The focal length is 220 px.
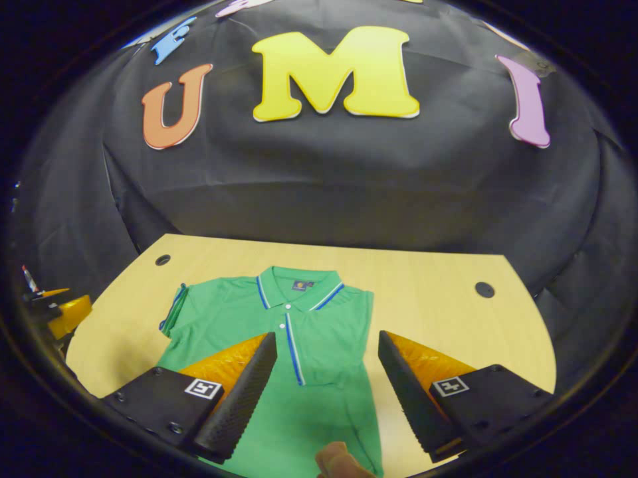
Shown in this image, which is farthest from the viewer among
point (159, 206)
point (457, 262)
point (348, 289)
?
point (159, 206)

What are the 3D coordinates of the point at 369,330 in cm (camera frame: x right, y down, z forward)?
(8.2, 17.0, 31.6)

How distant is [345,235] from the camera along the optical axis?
0.522m

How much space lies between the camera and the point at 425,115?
1.018ft

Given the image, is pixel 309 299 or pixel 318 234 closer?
pixel 309 299

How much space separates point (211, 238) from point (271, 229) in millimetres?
209

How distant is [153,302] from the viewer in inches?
14.06

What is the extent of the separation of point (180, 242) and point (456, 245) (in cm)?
81.2

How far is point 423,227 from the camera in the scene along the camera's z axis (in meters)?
0.466

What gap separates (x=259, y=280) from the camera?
423 millimetres

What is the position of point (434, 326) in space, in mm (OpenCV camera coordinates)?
(200, 172, 305)

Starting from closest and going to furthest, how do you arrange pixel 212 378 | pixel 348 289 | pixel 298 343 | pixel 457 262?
1. pixel 212 378
2. pixel 298 343
3. pixel 348 289
4. pixel 457 262

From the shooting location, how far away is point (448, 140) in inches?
12.79

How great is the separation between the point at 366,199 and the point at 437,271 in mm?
249

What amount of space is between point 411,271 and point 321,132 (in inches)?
15.15

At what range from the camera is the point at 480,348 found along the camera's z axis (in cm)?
24.0

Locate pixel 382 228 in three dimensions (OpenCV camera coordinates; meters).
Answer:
(0.150, -0.028, 0.490)

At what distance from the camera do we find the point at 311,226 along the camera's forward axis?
52.1cm

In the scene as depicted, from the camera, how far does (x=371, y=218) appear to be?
477 mm

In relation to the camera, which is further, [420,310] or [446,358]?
[420,310]

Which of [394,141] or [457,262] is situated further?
[457,262]

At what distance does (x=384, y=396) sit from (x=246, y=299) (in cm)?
31.2

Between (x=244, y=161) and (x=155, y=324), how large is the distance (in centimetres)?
44.5
